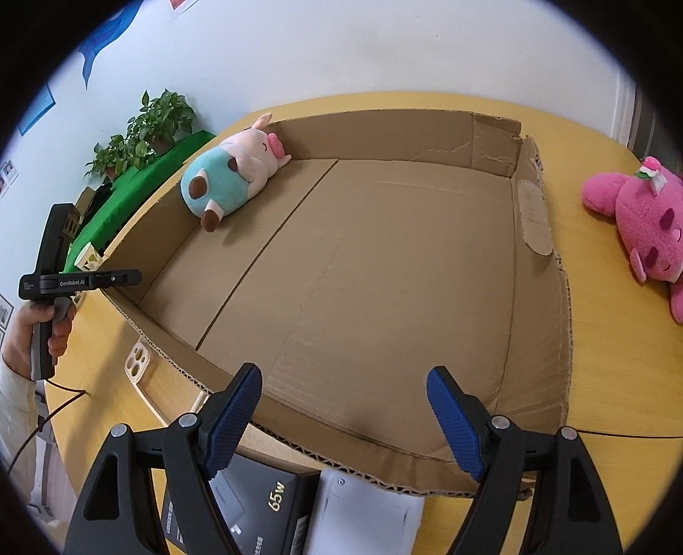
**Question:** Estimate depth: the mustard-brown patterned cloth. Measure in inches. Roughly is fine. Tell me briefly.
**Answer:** There isn't a mustard-brown patterned cloth in this view.

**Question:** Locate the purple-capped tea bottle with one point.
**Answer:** No purple-capped tea bottle in view, so I can't say.

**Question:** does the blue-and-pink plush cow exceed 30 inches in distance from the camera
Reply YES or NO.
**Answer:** NO.

